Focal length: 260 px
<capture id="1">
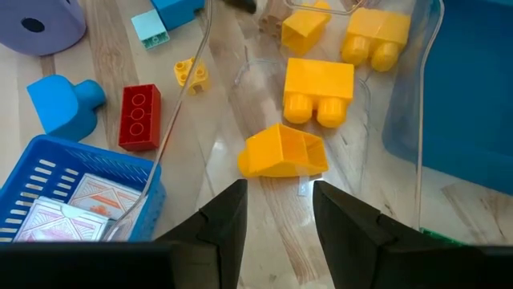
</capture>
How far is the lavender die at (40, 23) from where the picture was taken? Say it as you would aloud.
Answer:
Two hundred seventy-seven millimetres.
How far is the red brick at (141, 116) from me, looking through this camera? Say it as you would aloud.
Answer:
Two hundred fifty-five millimetres.
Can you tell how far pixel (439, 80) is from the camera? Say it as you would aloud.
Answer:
Two hundred eighty-five millimetres.
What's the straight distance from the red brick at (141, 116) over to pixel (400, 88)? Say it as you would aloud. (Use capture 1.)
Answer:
Two hundred sixty-three millimetres.
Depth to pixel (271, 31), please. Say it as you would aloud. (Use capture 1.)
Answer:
Three hundred three millimetres.
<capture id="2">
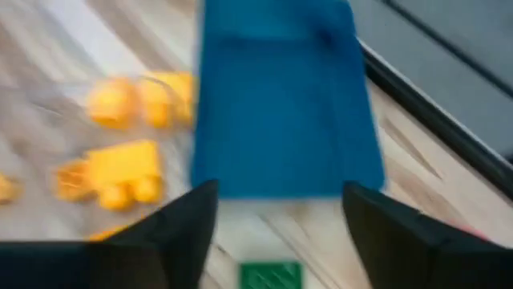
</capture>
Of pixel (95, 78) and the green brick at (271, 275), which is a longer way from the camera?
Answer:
Pixel (95, 78).
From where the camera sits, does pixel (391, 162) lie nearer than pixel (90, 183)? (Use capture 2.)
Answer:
Nope.
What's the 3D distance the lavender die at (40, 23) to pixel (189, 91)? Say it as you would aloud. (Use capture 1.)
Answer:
One hundred seventy-four millimetres.
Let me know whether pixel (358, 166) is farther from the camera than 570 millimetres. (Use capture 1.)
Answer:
Nope.
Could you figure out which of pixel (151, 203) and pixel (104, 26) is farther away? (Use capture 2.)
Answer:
Pixel (104, 26).
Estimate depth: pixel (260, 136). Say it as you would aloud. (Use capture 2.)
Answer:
Three hundred twenty-six millimetres.
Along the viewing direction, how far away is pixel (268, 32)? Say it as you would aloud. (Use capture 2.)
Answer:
Three hundred seventy-eight millimetres.
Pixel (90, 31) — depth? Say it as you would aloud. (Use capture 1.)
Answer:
Three hundred twenty-five millimetres.
